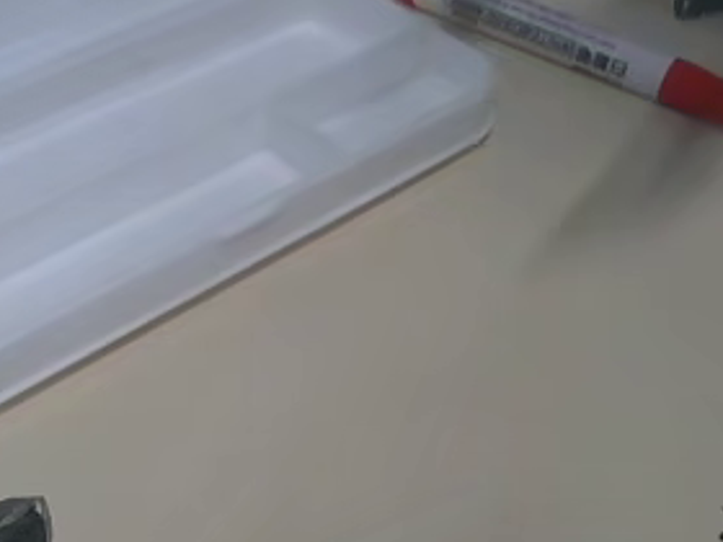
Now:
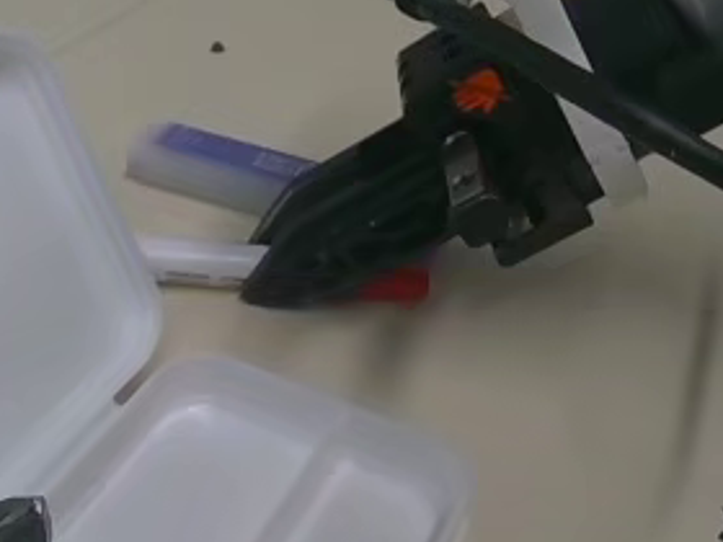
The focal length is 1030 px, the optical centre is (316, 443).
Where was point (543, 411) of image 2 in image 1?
out of view
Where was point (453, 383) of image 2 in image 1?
out of view
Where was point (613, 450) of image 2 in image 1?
out of view
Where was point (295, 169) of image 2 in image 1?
out of view
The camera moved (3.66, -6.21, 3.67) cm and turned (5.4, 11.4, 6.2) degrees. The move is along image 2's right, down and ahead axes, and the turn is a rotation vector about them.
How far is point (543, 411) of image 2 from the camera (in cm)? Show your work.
In image 1: out of view, so can't triangulate
Depth ≈ 29.2 cm
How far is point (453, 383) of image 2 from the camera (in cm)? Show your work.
In image 1: out of view, so can't triangulate
Depth ≈ 29.7 cm
